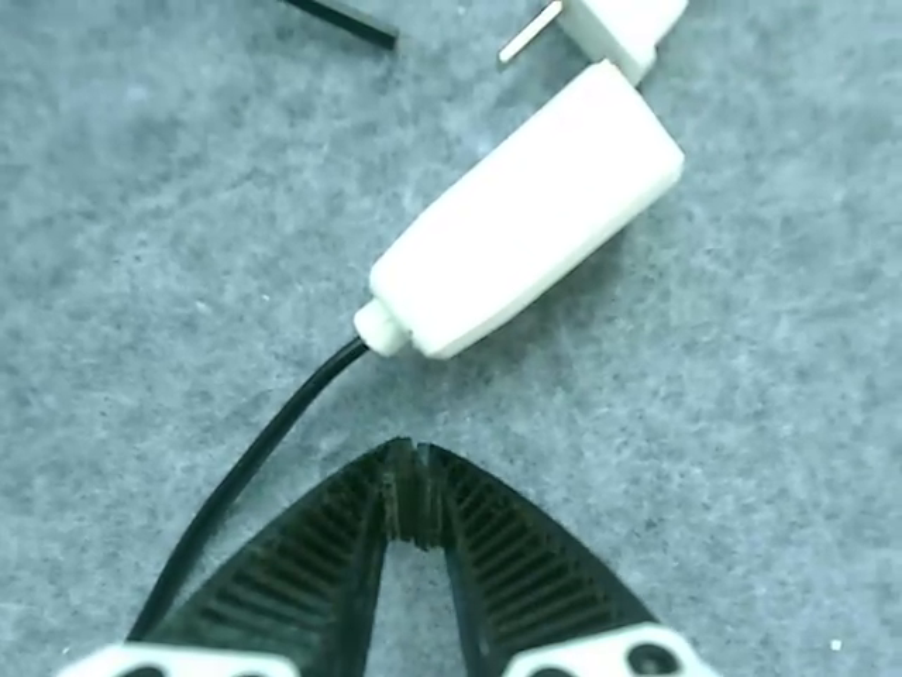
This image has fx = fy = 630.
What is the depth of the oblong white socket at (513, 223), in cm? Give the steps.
Actual size: about 5.7 cm
Opposite edges: (368, 345), (649, 110)
Size in pixels = sqrt((649 - 368)^2 + (345 - 110)^2) = 366 px
Distance = focal length * actual size / size in pixels = 630 * 5.7 / 366 = 9.8 cm
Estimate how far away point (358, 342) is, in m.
0.112
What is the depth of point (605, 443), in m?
0.126
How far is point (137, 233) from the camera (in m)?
0.125
